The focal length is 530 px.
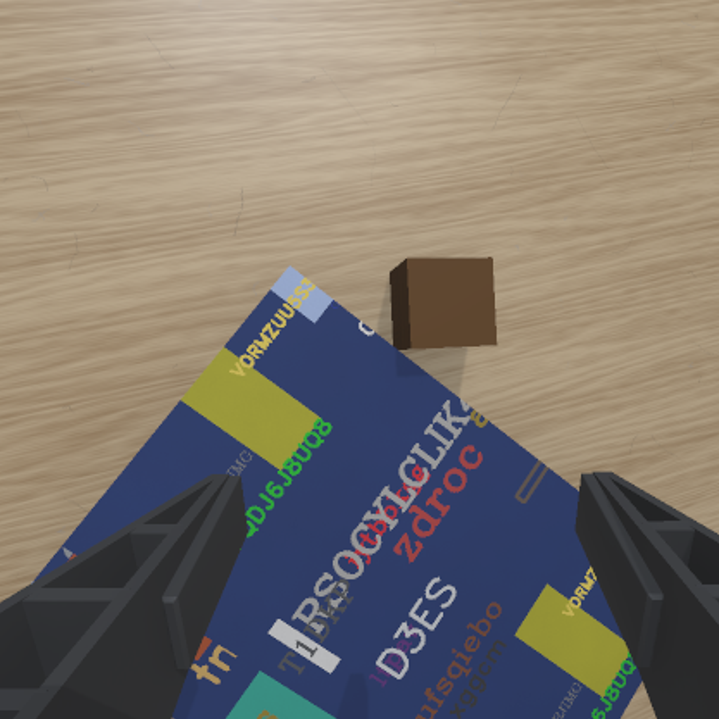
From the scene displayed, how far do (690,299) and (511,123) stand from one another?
0.135 m

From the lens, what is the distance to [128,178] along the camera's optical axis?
23.4 centimetres

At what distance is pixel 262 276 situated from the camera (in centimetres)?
24.1

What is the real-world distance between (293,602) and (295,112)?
0.213m

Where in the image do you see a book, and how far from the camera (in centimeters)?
(381, 581), 22.9 centimeters

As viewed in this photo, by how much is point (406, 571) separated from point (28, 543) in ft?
0.506

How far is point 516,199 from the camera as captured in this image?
0.843ft

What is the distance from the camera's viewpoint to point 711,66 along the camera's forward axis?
0.890ft

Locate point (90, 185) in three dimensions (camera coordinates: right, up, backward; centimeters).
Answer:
(-11.3, 7.4, -23.2)

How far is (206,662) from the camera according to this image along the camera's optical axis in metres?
0.220

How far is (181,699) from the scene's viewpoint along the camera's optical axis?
0.718ft

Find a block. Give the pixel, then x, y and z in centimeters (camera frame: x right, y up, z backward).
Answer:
(443, 302), at (3.5, 2.3, -21.4)

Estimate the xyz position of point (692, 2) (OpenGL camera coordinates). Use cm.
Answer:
(18.3, 19.7, -26.9)

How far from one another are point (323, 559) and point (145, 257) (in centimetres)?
14.8

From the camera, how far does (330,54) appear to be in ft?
0.801

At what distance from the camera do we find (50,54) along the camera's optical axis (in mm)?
229
